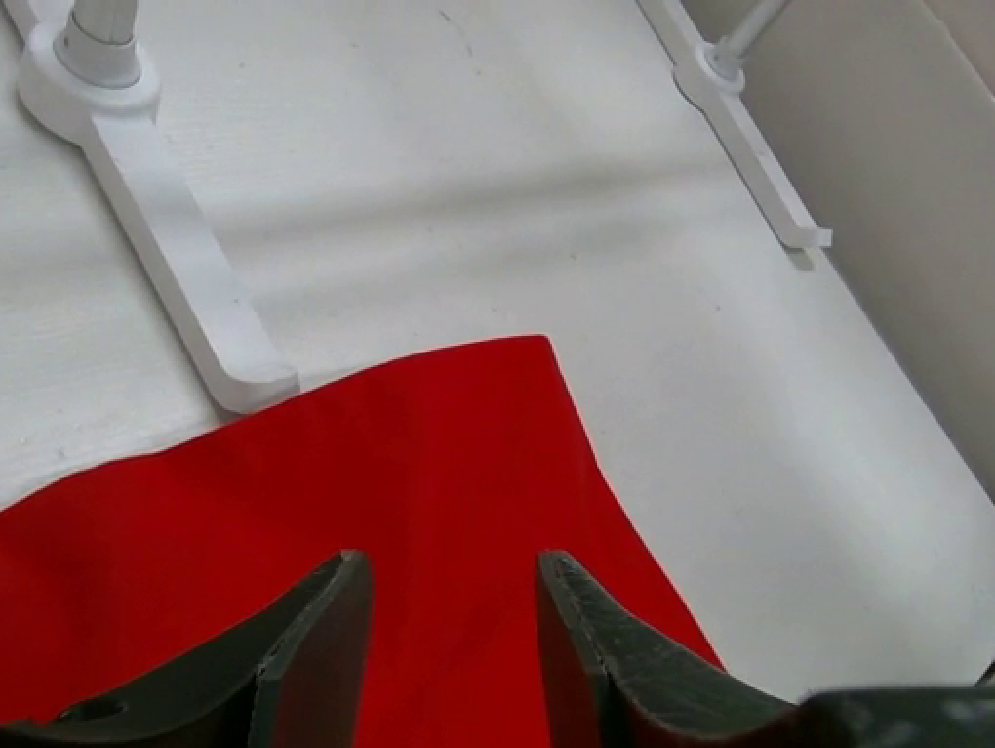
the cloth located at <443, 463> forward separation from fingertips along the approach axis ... 14 cm
